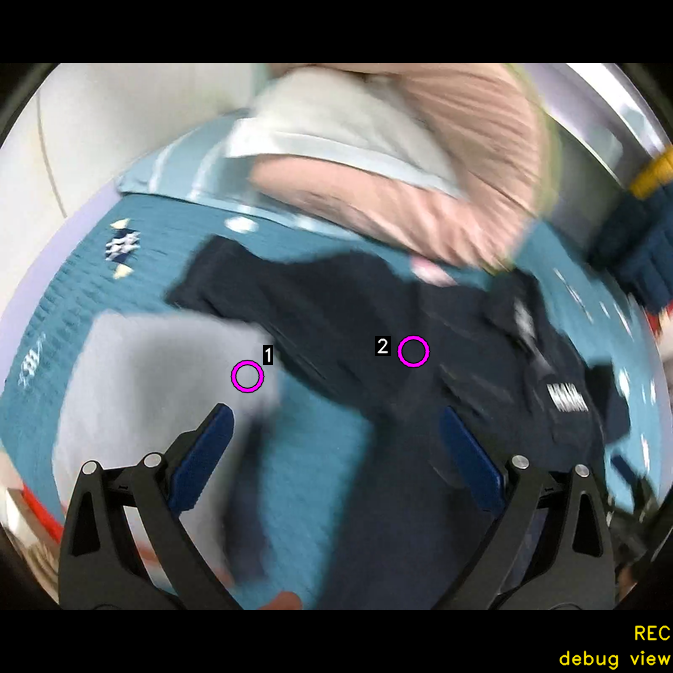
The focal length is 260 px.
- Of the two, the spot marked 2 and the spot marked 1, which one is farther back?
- the spot marked 2
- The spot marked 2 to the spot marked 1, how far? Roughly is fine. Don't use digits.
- one hundred sixty-six millimetres
